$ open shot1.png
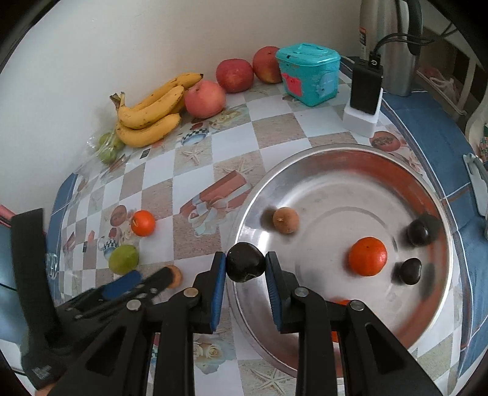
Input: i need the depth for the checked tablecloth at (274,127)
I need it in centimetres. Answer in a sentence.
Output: In camera coordinates, the checked tablecloth at (274,127) has a depth of 24.9 cm.
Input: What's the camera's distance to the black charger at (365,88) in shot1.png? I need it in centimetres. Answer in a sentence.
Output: The black charger at (365,88) in shot1.png sits 15.2 cm from the camera.
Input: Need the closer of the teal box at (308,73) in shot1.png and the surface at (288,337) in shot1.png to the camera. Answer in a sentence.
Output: The teal box at (308,73) in shot1.png and the surface at (288,337) in shot1.png differ in depth, and the closer of them is the surface at (288,337) in shot1.png.
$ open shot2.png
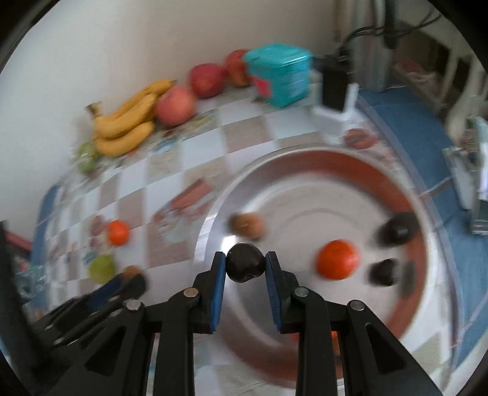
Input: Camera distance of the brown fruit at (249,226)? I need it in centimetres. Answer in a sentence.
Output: The z-distance from the camera to the brown fruit at (249,226) is 17.6 cm.
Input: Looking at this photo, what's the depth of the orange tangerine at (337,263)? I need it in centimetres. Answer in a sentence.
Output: The orange tangerine at (337,263) has a depth from the camera of 13.5 cm.
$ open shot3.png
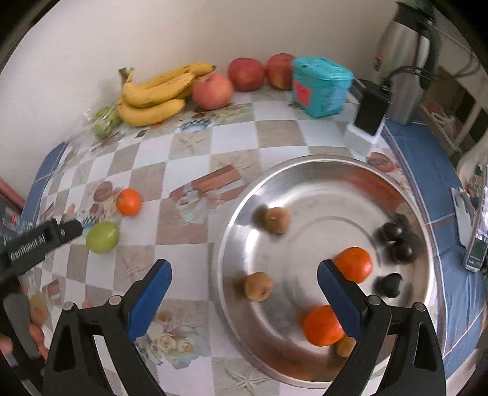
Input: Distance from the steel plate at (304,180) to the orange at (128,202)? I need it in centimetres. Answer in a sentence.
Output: The steel plate at (304,180) lies at a distance from the orange at (128,202) of about 21.3 cm.
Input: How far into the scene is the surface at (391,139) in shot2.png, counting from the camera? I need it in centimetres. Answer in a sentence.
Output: The surface at (391,139) in shot2.png sits 19.4 cm from the camera.
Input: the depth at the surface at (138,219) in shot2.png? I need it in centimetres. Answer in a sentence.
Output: The depth of the surface at (138,219) in shot2.png is 23.9 cm.
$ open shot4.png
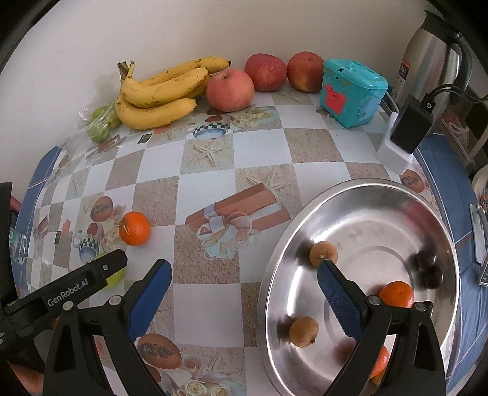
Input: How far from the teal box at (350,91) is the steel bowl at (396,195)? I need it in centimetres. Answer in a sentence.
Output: Measured point to point, the steel bowl at (396,195) and the teal box at (350,91) are 13.9 cm apart.
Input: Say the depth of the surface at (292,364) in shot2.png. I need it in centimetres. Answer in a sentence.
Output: The z-distance from the camera to the surface at (292,364) in shot2.png is 12.2 cm.
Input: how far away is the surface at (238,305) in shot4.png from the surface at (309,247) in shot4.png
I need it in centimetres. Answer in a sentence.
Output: From the surface at (309,247) in shot4.png to the surface at (238,305) in shot4.png it is 8.2 cm.
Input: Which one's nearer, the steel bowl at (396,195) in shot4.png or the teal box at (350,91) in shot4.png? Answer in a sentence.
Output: In the depth comparison of the steel bowl at (396,195) in shot4.png and the teal box at (350,91) in shot4.png, the closer one is the steel bowl.
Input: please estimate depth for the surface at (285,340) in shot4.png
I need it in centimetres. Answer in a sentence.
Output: In camera coordinates, the surface at (285,340) in shot4.png has a depth of 12.4 cm.
